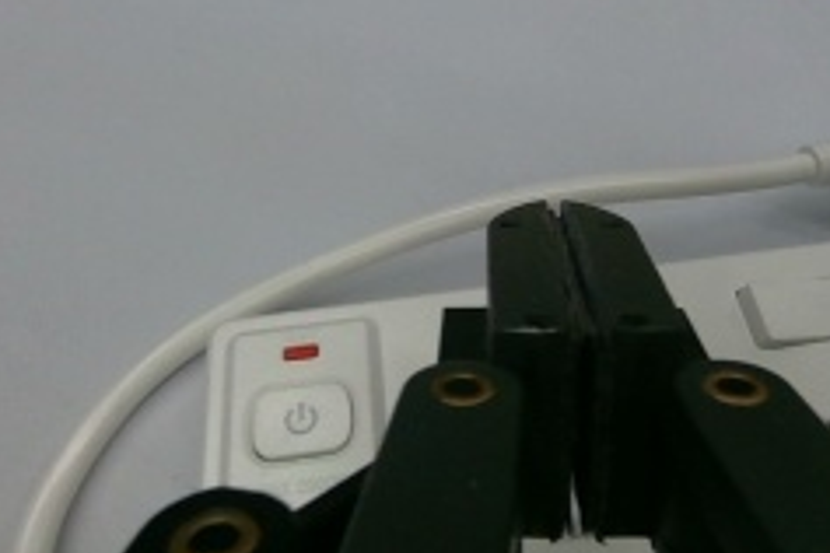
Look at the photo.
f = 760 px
What's the camera's distance to the power button at (302, 414)?
(1) 5.4 in
(2) 9.3 in
(1)
I need the width of the power button at (302, 414).
(1) 1.2 in
(2) 3.7 in
(3) 2.1 in
(4) 0.7 in
(4)
